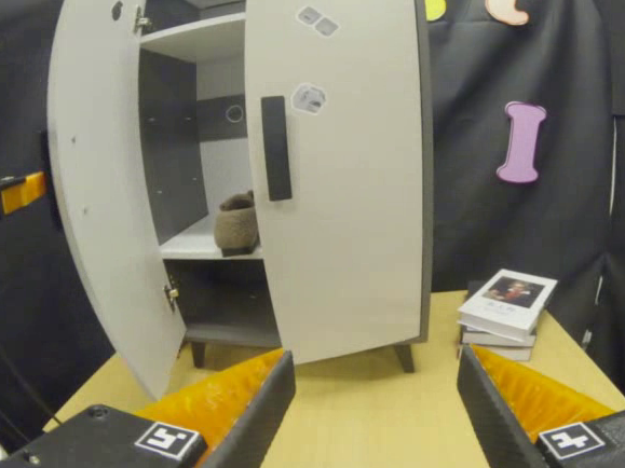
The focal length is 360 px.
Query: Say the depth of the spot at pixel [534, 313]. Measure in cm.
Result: ~65.6 centimeters
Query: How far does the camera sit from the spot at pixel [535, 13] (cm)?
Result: ~74.2 centimeters
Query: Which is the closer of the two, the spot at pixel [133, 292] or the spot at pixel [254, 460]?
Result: the spot at pixel [254, 460]
